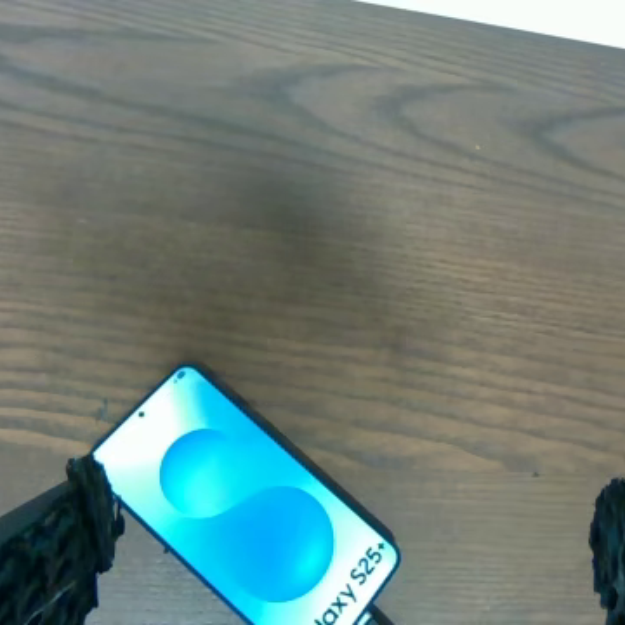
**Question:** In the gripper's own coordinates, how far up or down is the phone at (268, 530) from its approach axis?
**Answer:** 15.3 centimeters down

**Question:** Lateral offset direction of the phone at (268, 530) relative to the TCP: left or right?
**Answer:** Left

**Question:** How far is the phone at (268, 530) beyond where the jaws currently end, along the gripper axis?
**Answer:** Around 13.7 centimeters

